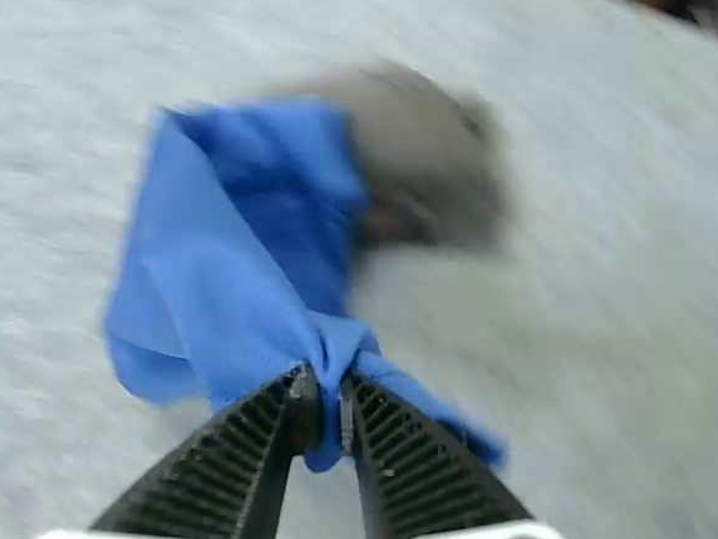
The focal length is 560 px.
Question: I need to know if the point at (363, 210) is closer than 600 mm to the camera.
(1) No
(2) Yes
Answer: (2) Yes

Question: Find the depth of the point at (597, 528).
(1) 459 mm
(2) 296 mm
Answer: (2) 296 mm

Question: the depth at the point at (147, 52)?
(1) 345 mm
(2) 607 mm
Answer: (1) 345 mm

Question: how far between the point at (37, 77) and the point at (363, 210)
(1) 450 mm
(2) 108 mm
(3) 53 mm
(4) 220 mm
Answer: (4) 220 mm

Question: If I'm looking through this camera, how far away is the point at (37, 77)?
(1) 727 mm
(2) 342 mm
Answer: (2) 342 mm

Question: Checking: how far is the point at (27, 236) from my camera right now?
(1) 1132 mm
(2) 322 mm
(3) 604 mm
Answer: (2) 322 mm

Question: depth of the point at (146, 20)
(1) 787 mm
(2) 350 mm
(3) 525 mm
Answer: (2) 350 mm

